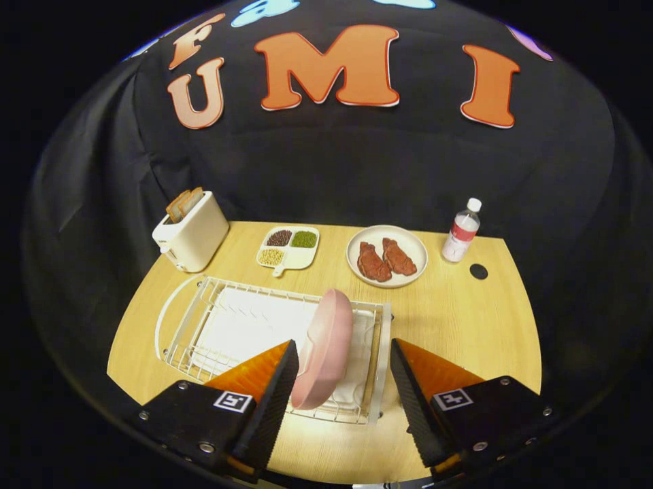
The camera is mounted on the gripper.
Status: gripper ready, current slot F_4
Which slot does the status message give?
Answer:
The current slot is F_4.
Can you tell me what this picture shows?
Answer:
A two-fingered gripper reaches over a light wooden table set with kitchen items, in front of a black cloth decorated with colourful letters.
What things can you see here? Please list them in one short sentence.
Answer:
I can see a toaster with bread, a divided dish of beans or grains, a plate with two brown meat-like pieces, a bottle, a small black disc, a wire rack holding a pink dish, and large letters on a dark cloth.
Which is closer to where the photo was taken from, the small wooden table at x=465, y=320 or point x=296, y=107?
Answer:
the small wooden table at x=465, y=320
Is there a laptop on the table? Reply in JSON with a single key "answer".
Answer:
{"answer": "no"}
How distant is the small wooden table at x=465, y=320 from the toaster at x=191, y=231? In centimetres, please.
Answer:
64.5 centimetres
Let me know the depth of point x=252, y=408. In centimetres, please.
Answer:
6.1 centimetres
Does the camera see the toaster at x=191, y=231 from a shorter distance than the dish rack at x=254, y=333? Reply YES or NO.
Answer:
NO
